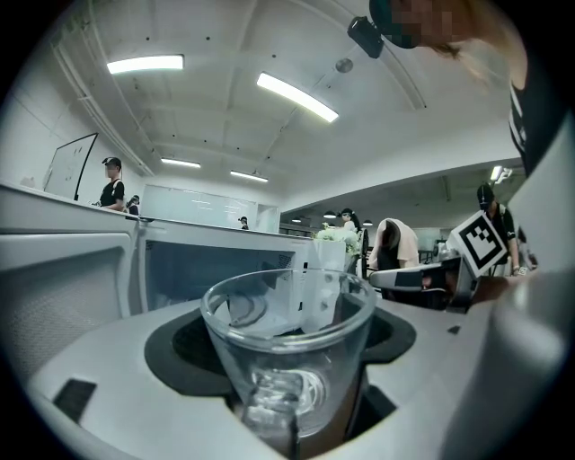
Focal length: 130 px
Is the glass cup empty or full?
Empty
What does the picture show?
A fisheye view of a clear glass cup in the foreground of a large white room, with several people in dark clothing and caps around it.
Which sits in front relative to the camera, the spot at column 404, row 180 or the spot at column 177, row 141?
spot at column 404, row 180
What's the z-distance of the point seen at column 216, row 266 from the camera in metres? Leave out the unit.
0.44
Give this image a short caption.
Glass cup in a busy white workspace
